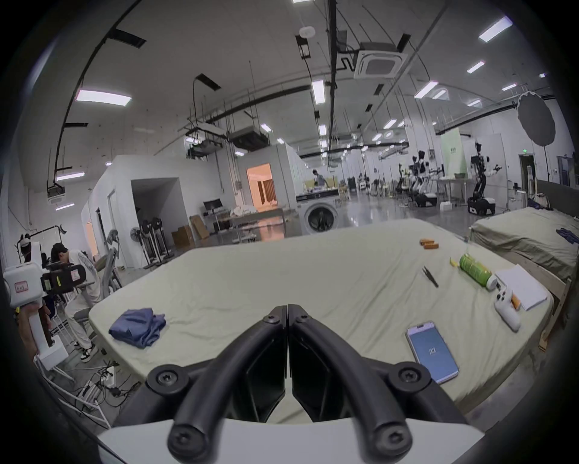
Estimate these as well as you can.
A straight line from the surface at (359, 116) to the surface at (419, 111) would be 3.49 m long.
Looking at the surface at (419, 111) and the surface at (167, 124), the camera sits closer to the surface at (419, 111).
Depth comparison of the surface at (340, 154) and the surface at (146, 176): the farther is the surface at (340, 154).
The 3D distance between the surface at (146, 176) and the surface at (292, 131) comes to 7.19 m.
